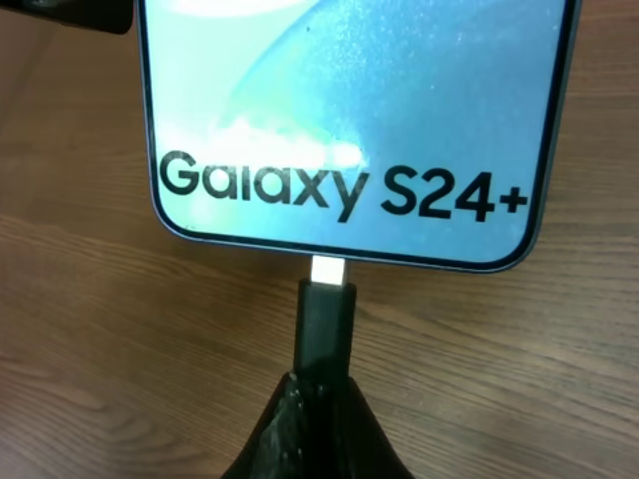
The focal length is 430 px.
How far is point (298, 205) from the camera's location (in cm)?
8.1

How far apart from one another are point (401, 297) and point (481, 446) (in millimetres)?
123

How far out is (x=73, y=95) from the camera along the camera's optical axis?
26.79 inches

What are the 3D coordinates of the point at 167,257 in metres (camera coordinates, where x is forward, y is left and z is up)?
(0.481, 0.168, -0.020)

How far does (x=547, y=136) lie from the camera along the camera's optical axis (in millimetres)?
69

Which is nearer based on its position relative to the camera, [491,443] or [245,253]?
[491,443]

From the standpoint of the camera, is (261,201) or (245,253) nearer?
(261,201)

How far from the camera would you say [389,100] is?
73 mm

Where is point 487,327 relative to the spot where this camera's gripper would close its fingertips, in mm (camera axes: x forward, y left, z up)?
(231, -126, -33)

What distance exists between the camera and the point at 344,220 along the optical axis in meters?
0.08

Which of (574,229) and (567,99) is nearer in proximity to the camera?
(574,229)

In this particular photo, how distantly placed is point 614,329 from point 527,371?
6.5cm

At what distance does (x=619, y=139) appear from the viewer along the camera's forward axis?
335mm

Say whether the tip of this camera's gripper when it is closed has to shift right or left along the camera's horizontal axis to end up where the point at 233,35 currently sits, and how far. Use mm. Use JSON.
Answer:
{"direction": "left", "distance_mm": 17}

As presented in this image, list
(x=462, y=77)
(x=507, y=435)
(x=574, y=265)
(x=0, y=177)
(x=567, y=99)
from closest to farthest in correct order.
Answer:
(x=462, y=77)
(x=507, y=435)
(x=574, y=265)
(x=567, y=99)
(x=0, y=177)

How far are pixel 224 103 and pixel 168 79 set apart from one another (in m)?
0.01

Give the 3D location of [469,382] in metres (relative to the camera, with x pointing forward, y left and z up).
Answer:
(0.318, -0.111, -0.106)

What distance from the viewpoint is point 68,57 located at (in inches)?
28.66

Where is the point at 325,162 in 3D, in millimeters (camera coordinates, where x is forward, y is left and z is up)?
(77, -1, 14)

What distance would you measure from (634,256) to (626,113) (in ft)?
0.40

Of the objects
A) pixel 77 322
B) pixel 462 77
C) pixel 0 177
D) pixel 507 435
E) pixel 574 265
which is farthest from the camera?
pixel 0 177

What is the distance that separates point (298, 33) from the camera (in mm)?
73

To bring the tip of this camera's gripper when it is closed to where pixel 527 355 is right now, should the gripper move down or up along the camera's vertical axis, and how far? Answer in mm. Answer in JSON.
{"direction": "down", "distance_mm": 50}

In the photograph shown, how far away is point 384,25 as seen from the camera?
7.0 centimetres

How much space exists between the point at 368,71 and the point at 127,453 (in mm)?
456

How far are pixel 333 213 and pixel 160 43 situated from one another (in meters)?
0.04

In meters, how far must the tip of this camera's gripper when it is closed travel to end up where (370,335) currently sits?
0.27
